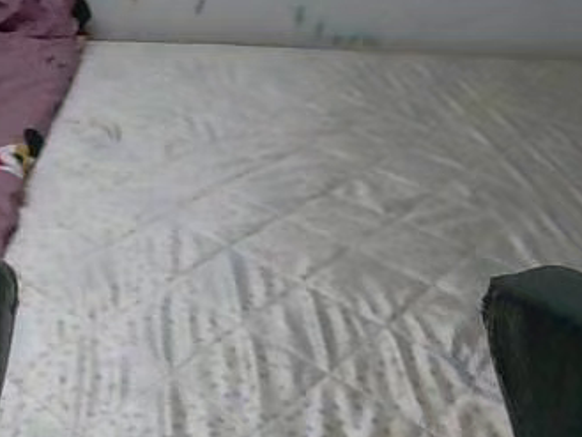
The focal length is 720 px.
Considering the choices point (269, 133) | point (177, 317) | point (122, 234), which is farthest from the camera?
point (269, 133)

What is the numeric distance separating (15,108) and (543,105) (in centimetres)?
83.8

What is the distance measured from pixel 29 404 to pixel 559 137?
0.883 meters

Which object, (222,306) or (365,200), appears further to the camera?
(365,200)

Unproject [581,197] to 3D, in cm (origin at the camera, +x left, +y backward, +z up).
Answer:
(-36.8, -98.7, 2.5)

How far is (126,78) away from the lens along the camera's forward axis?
115.6cm

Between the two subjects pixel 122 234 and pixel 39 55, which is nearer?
pixel 122 234

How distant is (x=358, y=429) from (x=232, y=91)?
0.693 metres

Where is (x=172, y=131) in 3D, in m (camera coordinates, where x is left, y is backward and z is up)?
(0.169, -1.013, 0.122)

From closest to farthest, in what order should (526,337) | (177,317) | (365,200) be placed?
1. (526,337)
2. (177,317)
3. (365,200)

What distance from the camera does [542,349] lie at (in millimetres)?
93

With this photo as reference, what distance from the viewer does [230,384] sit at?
616 millimetres

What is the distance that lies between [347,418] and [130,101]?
25.78 inches

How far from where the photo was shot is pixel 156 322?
0.670m

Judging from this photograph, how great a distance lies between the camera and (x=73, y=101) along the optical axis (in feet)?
3.470

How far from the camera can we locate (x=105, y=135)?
98.1 cm

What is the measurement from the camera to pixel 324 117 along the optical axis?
3.639 ft

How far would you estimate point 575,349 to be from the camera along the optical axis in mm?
85

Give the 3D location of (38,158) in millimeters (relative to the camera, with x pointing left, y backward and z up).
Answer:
(329, -908, 78)

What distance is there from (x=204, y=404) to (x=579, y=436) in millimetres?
535

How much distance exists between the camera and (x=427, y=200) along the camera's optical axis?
3.040ft

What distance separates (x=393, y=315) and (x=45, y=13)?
792 mm

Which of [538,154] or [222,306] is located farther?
[538,154]
